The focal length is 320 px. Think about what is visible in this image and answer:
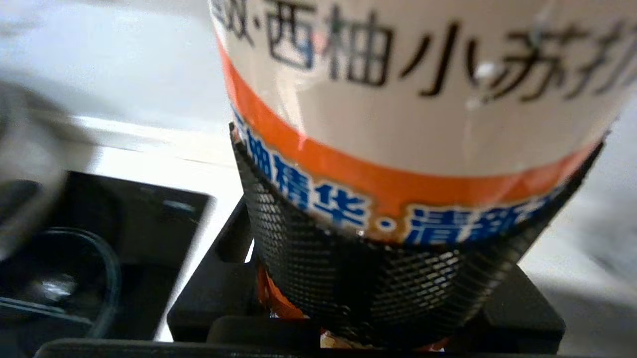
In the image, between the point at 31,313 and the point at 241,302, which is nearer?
the point at 241,302

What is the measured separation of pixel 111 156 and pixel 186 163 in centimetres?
10.5

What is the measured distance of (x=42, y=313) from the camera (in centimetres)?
35.4

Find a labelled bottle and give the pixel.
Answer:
[413, 100]

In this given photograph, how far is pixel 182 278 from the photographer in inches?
15.47

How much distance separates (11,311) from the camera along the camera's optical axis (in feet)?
1.154

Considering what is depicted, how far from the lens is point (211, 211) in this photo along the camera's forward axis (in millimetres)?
442

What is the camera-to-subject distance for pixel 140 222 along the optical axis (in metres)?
0.424

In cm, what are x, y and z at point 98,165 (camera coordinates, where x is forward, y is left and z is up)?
(45.5, 31.5, 2.5)

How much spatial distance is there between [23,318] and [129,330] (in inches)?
4.42

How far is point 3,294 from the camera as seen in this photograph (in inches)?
14.11

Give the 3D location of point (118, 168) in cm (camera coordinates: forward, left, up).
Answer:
(45.8, 28.8, 2.1)

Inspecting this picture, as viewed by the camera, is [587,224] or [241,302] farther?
[587,224]

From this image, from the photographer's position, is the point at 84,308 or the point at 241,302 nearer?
the point at 241,302

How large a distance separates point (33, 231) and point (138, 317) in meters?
0.163

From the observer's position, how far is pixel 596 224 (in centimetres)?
44.6

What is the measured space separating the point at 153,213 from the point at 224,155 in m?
0.123

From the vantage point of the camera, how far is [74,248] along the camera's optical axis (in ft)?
1.293
